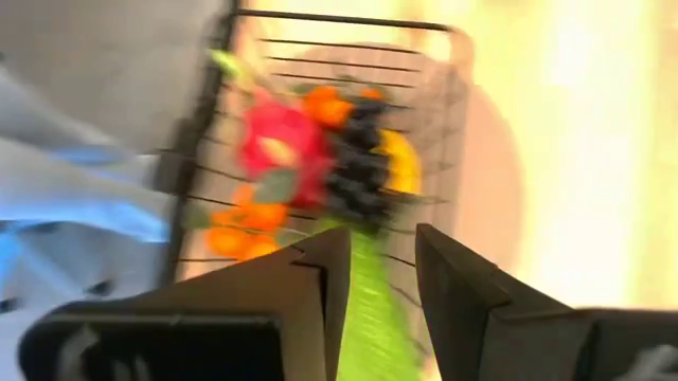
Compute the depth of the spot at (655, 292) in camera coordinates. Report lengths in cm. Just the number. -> 34.3
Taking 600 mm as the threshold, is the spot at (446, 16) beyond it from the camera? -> No
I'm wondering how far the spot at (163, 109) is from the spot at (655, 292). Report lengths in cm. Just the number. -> 59.5
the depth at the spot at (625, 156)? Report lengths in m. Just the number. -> 0.367
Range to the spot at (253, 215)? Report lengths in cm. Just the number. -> 28.4
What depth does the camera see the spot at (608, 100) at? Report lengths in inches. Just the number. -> 14.9
